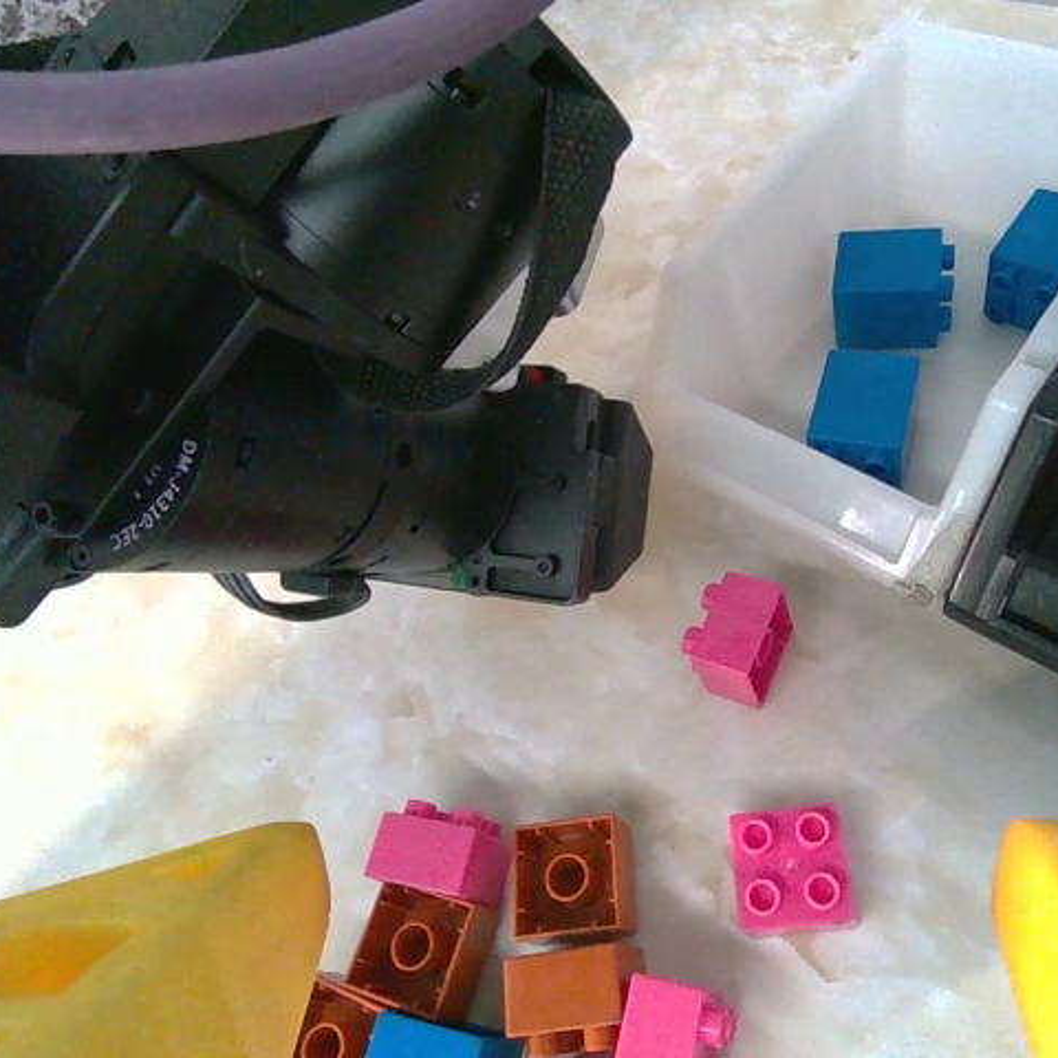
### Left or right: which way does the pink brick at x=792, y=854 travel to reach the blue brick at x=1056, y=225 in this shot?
Right

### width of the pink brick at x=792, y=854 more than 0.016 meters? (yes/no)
Yes

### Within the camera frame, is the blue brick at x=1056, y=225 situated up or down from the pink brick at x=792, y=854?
Up

